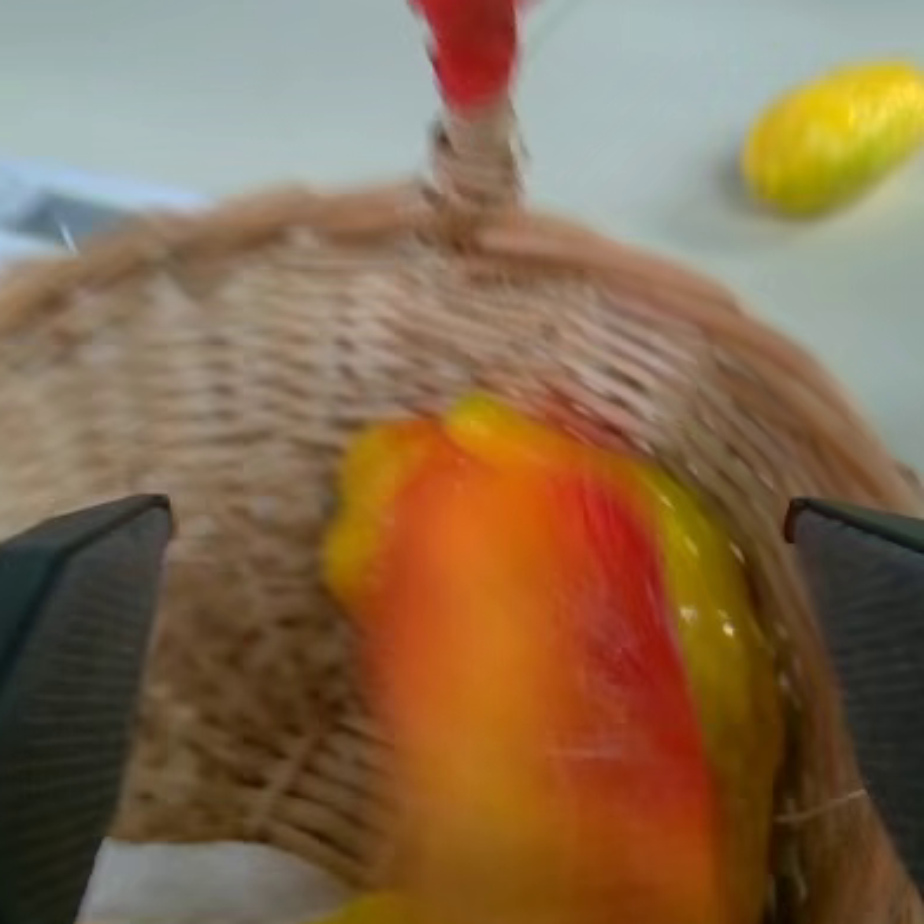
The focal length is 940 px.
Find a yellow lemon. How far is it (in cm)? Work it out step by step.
Pixel: (833, 138)
Edge pixels: (813, 83), (867, 190)
Size in pixels = √((867 − 813)² + (190 − 83)²) = 120 px
Real size ≈ 4.4 cm
Depth = focal length × real size ÷ size in pixels = 940 × 4.4 ÷ 120 = 34.5 cm
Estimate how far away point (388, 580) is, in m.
0.189
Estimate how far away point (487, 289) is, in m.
0.203
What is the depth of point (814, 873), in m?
0.140
